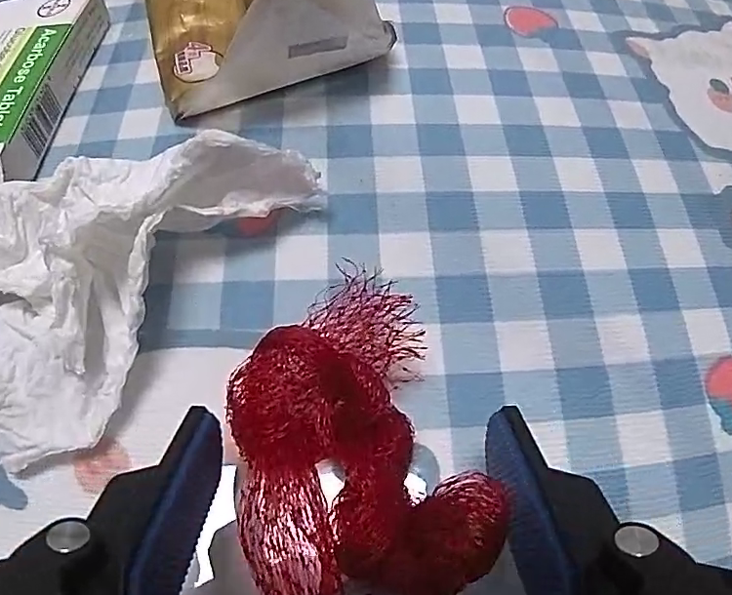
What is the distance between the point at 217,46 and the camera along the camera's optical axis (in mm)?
206

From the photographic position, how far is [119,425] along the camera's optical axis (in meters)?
0.146

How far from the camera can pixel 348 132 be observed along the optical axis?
0.638 ft

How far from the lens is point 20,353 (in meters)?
0.138

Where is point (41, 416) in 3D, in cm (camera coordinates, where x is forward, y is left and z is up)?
(13.7, 8.3, -3.1)

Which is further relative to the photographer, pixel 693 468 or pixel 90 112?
pixel 90 112

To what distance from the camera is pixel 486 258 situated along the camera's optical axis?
0.171m

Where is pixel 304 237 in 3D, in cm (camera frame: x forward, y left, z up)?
(17.4, 1.8, 1.7)

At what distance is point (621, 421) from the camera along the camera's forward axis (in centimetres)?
14.7

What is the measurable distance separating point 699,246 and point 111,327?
17.7 cm

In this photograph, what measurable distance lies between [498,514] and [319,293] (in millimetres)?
85

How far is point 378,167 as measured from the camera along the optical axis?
0.612ft

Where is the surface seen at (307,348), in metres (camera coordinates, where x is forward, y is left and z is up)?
(0.127, 0.012, -0.011)

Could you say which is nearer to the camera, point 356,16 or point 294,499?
point 294,499

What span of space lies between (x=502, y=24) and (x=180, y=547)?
0.222 meters

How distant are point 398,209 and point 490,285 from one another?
3.6 cm

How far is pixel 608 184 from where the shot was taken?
0.608 feet

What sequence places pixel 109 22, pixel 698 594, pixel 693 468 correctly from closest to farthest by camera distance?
pixel 698 594
pixel 693 468
pixel 109 22

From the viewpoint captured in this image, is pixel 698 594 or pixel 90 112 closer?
pixel 698 594

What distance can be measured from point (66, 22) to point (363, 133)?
127mm

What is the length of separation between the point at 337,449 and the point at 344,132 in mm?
112

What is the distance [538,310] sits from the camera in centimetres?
16.3

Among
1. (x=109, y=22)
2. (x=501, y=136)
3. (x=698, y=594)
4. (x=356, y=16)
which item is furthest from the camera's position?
(x=109, y=22)
